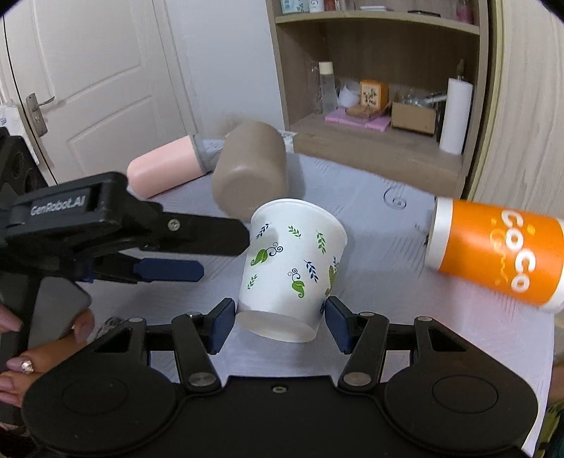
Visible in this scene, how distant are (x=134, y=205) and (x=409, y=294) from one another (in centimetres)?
18.9

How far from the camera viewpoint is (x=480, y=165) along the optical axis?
1.238 feet

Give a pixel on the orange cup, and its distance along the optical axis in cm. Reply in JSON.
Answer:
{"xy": [494, 254], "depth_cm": 14.1}

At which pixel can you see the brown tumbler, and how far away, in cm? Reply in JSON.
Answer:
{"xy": [250, 176], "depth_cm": 21.7}

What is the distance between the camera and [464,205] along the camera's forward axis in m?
0.159

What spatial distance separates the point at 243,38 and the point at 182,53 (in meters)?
0.437

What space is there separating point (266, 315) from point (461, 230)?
0.479ft

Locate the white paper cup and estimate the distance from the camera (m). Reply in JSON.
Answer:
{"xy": [291, 268], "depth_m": 0.129}

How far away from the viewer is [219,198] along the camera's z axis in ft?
0.774

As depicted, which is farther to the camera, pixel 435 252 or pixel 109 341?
pixel 435 252

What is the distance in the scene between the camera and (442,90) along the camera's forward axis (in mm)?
549

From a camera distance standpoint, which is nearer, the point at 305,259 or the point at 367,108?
the point at 305,259

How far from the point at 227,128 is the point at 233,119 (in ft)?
0.270

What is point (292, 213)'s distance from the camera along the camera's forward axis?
0.480ft

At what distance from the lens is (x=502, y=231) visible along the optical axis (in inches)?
5.38

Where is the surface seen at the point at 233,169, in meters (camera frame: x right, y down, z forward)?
(-0.042, -0.064, 0.216)

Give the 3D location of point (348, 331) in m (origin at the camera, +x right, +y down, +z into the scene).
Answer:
(0.026, 0.035, 0.097)

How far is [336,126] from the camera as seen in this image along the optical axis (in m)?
0.631

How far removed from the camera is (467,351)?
0.193ft

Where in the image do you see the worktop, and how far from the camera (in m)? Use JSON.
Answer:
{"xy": [388, 282], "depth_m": 0.193}
